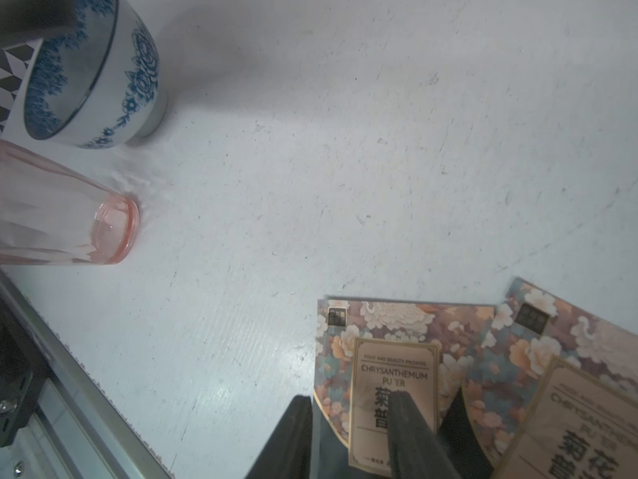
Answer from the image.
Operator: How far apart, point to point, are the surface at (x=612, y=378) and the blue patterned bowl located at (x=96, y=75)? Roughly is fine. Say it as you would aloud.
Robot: two hundred ninety-two millimetres
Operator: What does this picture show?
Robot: It shows a gripper over a white surface with two floral packets, a pink-tinted glass and a blue and white bowl.
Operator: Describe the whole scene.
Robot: A white, slightly scuffed surface is seen from a gripper-mounted camera, with two floral packets labelled Chrysanthemum Pu Er at the lower right and dark gripper fingers at the bottom edge. At the upper left are a white and blue cup or bowl and a pinkish clear glass. A metal rail and a dark part sit along the lower left edge.
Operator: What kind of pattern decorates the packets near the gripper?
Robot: They have a floral pattern of pale and orange-toned blossoms.
